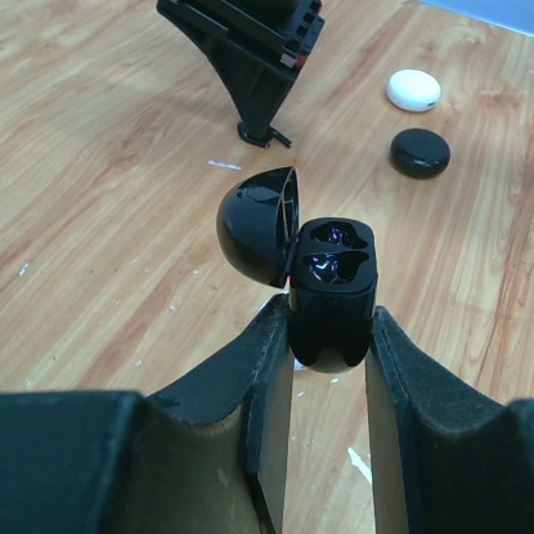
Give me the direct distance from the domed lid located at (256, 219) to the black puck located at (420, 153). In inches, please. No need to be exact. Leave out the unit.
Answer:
12
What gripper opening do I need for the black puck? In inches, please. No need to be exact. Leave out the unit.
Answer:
2
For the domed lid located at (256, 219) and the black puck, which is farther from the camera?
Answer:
black puck
